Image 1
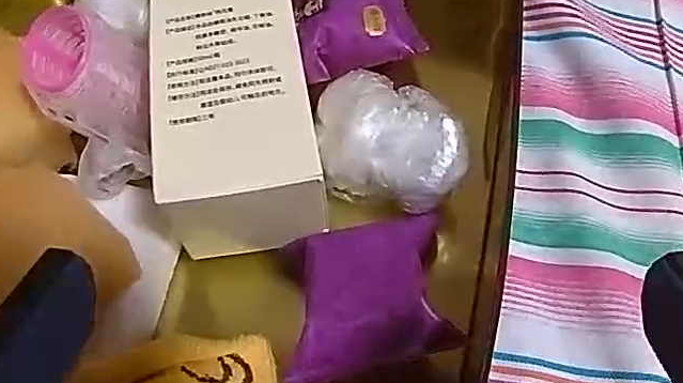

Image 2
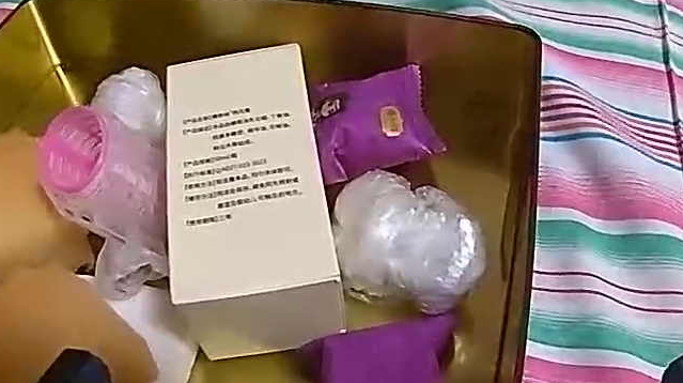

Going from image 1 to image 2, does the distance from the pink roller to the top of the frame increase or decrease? increase
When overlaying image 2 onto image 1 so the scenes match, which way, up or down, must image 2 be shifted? up
